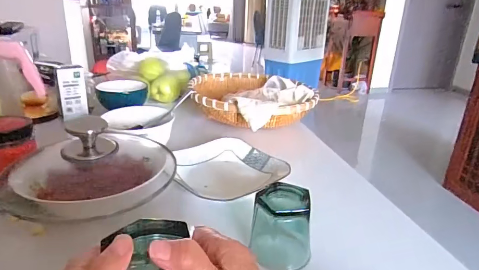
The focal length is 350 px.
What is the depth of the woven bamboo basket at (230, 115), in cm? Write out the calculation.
Edges: (188, 87), (319, 96)
Actual span ≈ 32.4 cm
Span in the image = sqrt((319 - 188)^2 + (96 - 87)^2) = 131 px
Distance from the camera = focal length * actual span / span in the image = 350 * 32.4 / 131 = 86.6 cm
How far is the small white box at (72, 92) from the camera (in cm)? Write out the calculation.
Edges: (69, 65), (75, 117)
Actual span ≈ 11.6 cm
Span in the image = sqrt((75 - 69)^2 + (117 - 65)^2) = 52 px
Distance from the camera = focal length * actual span / span in the image = 350 * 11.6 / 52 = 78.1 cm
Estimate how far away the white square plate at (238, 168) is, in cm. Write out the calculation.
Edges: (184, 188), (284, 160)
Actual span ≈ 18.0 cm
Span in the image = sqrt((284 - 184)^2 + (188 - 160)^2) = 104 px
Distance from the camera = focal length * actual span / span in the image = 350 * 18.0 / 104 = 60.6 cm
